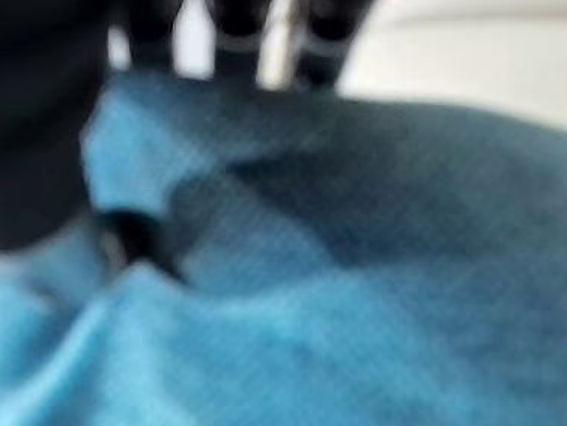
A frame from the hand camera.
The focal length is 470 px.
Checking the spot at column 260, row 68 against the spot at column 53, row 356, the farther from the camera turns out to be the spot at column 260, row 68.
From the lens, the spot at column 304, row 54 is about 113 mm away.
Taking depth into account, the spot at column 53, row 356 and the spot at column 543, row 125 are 117 mm apart.
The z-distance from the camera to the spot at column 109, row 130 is 100 mm.
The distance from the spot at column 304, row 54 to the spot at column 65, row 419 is 95 mm.
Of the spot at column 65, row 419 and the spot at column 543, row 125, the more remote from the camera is the spot at column 543, row 125.
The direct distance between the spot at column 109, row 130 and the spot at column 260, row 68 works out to 48 mm.
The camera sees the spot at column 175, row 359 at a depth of 93 mm.
